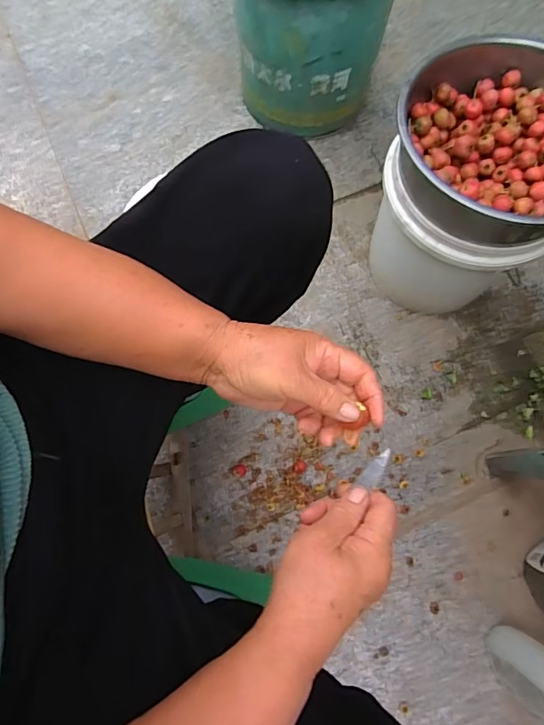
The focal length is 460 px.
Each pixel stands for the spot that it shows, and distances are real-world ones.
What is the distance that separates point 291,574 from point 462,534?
55.9cm

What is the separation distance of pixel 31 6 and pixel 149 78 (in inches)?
13.98

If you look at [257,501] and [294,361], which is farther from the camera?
[257,501]

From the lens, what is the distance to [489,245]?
2.027 ft

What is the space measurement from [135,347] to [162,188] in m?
0.155

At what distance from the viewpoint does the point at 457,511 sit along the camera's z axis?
759mm

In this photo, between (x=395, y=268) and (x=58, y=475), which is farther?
(x=395, y=268)

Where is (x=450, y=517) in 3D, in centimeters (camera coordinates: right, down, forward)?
(29.2, 25.3, 75.7)

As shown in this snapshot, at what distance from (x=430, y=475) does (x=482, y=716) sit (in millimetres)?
346

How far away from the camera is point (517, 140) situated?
24.88 inches

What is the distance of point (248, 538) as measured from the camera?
754 millimetres

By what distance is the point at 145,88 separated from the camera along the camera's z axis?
102.0 cm

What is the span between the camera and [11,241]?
0.322 meters

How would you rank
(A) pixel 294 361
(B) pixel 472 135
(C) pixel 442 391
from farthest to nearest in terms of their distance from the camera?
(C) pixel 442 391, (B) pixel 472 135, (A) pixel 294 361

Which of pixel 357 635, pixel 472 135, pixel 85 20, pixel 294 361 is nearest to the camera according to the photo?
pixel 294 361

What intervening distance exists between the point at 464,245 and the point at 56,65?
0.994 m

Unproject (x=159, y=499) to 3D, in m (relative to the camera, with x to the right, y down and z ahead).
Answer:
(-0.186, 0.229, 0.767)

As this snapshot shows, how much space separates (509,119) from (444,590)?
702 mm

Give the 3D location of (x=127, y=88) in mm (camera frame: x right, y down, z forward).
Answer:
(-318, -601, 1020)

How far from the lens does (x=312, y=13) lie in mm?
717

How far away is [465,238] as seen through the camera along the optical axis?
624 millimetres

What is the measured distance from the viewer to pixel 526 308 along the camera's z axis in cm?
87.3

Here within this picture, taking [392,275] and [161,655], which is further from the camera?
[392,275]
